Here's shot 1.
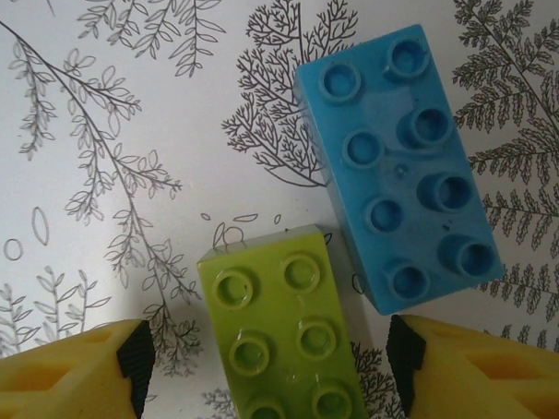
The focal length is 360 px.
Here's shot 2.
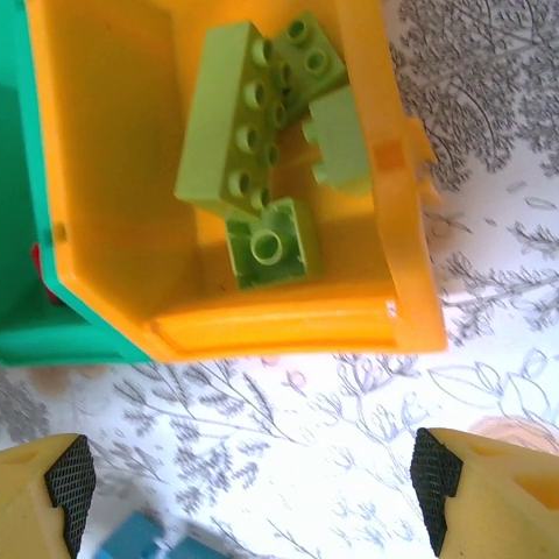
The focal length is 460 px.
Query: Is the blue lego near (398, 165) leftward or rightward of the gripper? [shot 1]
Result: Right
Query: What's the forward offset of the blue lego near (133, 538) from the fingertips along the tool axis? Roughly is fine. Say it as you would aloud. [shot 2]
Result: Ninety-one millimetres
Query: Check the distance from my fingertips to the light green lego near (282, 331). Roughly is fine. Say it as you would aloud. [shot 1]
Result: Eight millimetres
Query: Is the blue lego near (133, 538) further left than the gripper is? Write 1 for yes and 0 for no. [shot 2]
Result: 1
